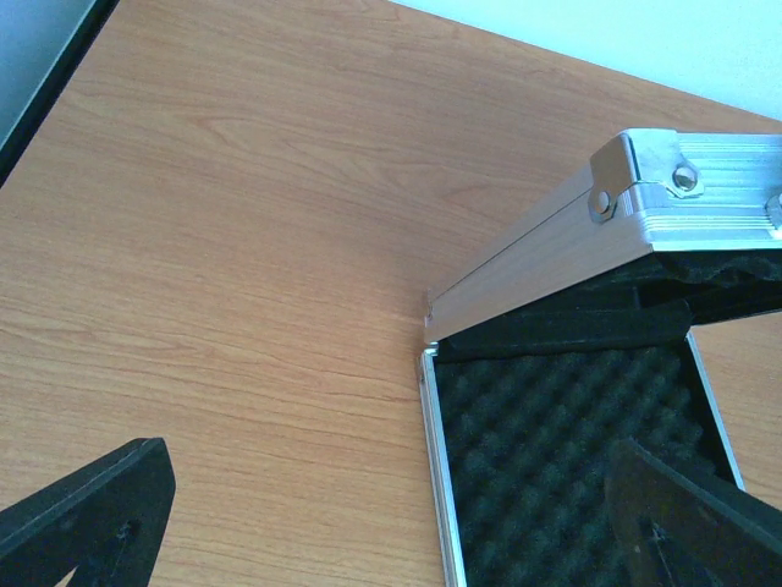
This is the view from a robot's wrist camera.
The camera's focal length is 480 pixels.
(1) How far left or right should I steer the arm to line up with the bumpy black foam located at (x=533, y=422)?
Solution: right: 3.8 in
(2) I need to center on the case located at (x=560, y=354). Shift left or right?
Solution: right
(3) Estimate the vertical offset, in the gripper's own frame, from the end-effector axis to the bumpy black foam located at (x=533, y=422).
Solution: down: 5.5 in
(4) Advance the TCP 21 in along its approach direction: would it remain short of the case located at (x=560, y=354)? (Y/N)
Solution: N
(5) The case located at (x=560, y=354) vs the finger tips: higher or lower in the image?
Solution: higher
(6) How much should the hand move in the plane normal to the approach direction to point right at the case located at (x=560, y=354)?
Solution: right: 4.8 in; down: 4.3 in
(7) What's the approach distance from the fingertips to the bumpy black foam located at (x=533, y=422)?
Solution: 7.2 in
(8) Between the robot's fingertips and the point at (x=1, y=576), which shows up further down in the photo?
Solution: the point at (x=1, y=576)
